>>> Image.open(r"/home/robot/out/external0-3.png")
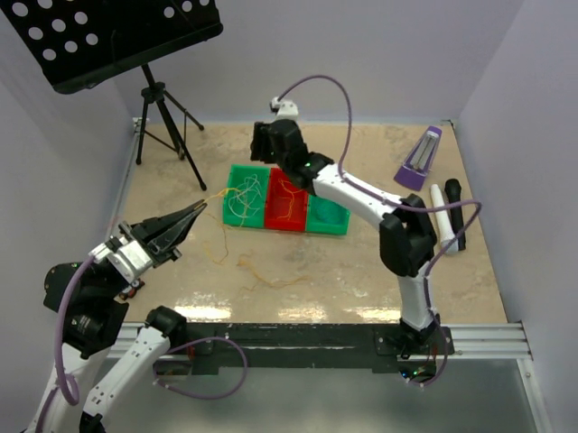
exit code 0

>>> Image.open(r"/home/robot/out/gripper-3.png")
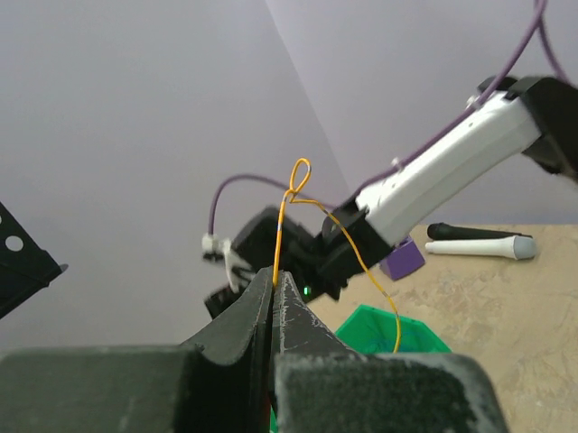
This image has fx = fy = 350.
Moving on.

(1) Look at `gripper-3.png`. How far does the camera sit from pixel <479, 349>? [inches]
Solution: 23.2
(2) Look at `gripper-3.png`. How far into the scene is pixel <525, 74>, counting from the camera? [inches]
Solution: 26.5
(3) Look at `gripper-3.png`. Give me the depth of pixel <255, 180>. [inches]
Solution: 36.9
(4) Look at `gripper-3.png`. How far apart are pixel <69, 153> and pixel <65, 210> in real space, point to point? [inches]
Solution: 4.4
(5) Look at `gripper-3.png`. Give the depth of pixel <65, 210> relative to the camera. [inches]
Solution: 26.1
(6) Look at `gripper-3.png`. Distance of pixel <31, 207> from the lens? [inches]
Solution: 24.8
